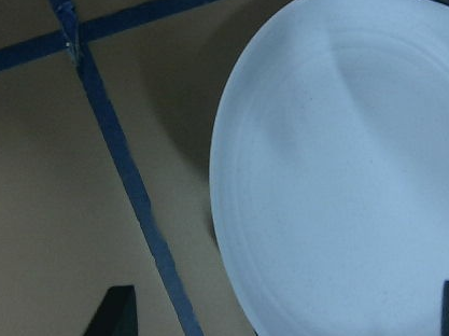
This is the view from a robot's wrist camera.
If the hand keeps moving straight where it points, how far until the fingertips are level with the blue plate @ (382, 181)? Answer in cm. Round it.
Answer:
approx. 11cm
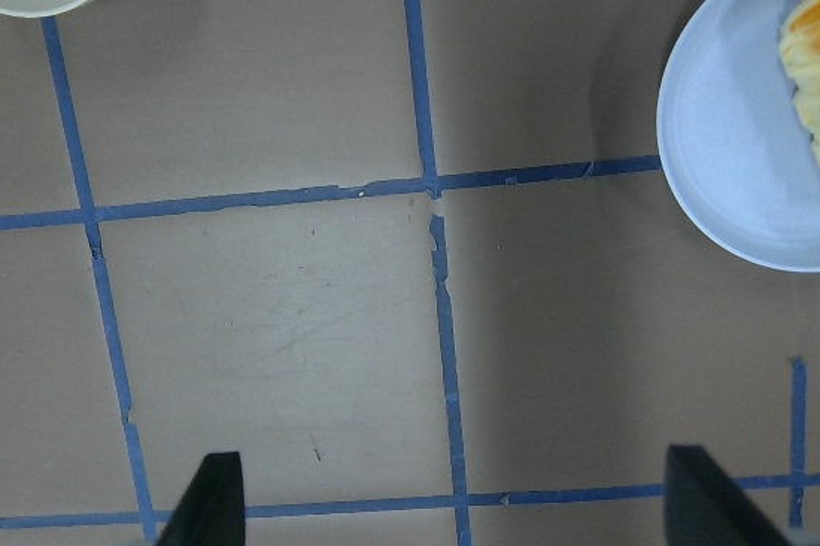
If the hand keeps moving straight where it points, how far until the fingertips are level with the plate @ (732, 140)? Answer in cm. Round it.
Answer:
approx. 30cm
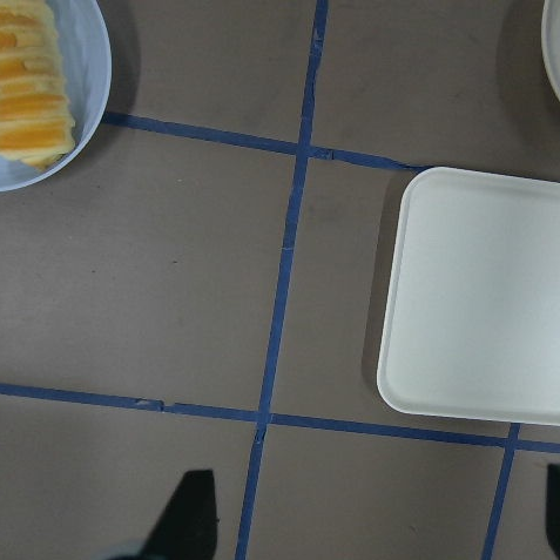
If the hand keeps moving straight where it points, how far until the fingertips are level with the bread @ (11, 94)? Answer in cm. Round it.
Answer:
approx. 25cm
